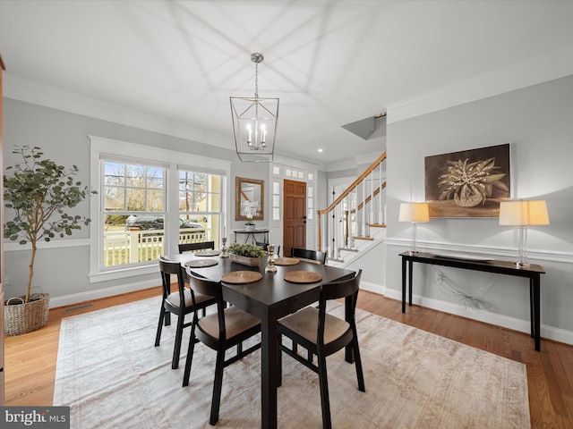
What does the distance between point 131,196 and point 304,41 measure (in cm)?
328

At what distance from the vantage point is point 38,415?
141cm

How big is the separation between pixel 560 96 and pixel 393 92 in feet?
5.08

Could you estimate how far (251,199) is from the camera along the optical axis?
5.25 metres

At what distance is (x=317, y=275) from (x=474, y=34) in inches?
97.3

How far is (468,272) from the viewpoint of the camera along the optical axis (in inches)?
111

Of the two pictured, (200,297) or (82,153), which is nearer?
(200,297)

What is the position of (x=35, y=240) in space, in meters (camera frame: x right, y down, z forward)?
(-2.75, 0.29, 2.58)

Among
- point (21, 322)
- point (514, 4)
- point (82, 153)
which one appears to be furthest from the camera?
point (82, 153)

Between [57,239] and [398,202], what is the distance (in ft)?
14.9

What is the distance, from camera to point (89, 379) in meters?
1.76

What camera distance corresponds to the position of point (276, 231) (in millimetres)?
5859

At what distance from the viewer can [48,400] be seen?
5.10 ft

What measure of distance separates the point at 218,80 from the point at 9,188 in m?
2.43

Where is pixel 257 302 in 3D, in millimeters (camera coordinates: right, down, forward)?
(-165, 499, 1337)

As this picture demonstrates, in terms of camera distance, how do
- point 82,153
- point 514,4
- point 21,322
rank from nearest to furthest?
point 514,4, point 21,322, point 82,153

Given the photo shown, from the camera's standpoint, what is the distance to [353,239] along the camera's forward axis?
4262mm

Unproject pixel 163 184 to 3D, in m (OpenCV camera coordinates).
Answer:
(-2.08, -0.51, 3.98)

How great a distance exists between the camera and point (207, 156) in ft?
14.6

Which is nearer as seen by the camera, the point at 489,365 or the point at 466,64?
the point at 489,365

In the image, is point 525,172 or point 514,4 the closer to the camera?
point 514,4

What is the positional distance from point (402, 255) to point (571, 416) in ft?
5.68

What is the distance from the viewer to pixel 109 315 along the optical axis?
9.25ft
